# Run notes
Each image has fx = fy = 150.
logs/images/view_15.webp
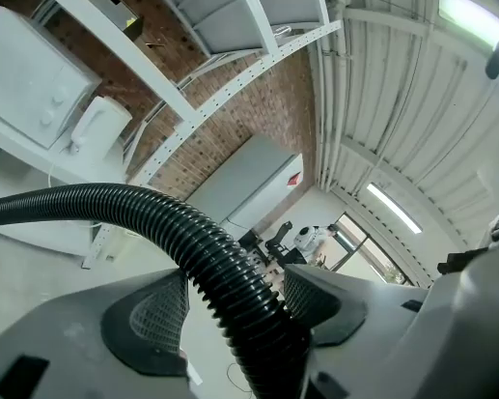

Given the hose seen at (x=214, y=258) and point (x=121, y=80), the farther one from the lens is point (x=121, y=80).
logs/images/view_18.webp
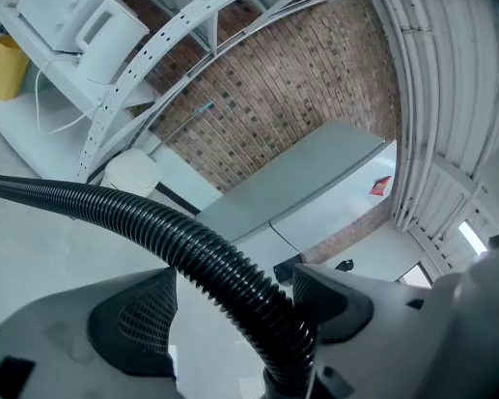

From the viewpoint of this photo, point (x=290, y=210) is thirty-one inches away.
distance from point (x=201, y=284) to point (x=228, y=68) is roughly forty-three inches
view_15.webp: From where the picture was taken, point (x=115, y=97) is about twenty-three inches away.
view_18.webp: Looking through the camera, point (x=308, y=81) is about thirty-four inches away.
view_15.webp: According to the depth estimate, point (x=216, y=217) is fifty inches from the camera.
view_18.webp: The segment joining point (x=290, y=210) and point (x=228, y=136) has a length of twenty-seven inches.
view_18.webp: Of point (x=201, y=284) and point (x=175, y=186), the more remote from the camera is point (x=175, y=186).
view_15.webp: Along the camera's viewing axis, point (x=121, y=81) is twenty-one inches out.
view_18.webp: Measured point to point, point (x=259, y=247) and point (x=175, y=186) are thirty-four inches apart.
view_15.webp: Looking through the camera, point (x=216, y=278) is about three inches away.
